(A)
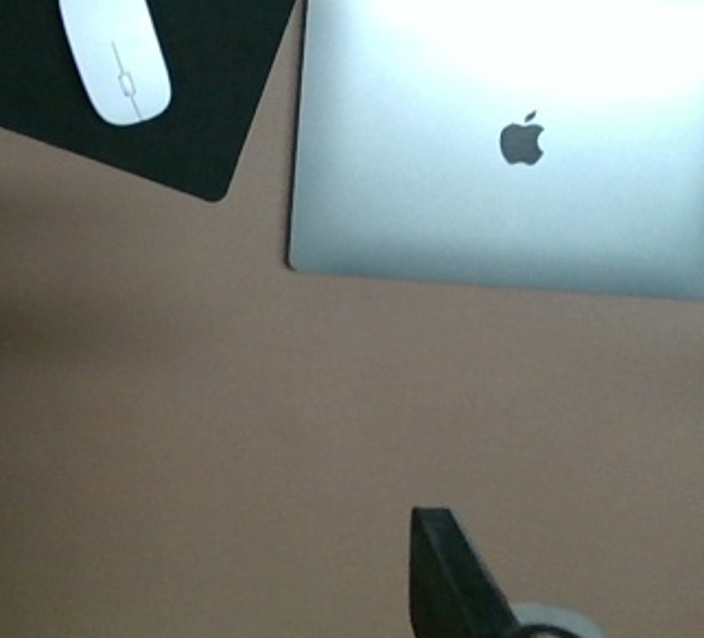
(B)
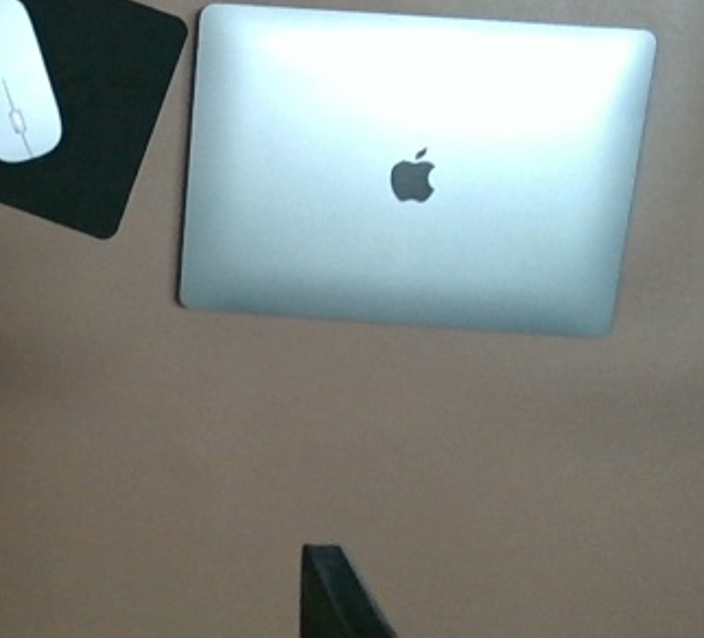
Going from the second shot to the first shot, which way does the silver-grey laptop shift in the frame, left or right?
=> Right
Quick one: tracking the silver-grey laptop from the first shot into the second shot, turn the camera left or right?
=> Left
